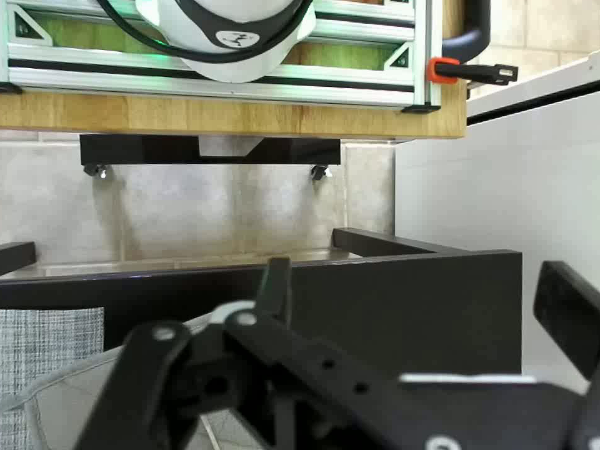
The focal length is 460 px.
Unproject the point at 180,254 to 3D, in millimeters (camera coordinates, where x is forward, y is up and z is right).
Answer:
(1215, -76, -311)

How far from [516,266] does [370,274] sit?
0.212m

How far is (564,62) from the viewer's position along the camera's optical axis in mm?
1458

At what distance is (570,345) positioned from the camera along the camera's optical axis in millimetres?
133

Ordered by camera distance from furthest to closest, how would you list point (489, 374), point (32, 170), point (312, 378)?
point (32, 170)
point (489, 374)
point (312, 378)

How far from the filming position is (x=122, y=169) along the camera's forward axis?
1.185m

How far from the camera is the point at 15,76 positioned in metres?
0.464

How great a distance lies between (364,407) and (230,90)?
47.0 cm

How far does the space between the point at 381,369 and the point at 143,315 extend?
29.8cm

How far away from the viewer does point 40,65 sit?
1.549ft

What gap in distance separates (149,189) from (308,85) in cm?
78.1

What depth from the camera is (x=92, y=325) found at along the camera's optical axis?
51.0 centimetres

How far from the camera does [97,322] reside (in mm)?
512

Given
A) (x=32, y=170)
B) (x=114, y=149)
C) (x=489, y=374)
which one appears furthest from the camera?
(x=32, y=170)

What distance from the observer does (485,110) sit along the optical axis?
876mm

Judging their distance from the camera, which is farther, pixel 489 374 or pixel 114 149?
pixel 114 149

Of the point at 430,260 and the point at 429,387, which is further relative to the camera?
the point at 430,260

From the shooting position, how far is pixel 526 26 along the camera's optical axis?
142.2cm

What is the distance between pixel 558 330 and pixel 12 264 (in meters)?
1.101

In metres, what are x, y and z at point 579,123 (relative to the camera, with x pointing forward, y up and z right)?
(0.658, 0.150, 0.412)

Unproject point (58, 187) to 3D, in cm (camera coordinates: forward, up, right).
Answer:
(116.4, 9.1, -59.3)

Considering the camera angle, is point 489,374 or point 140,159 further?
point 140,159

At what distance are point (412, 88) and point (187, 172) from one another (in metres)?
0.790
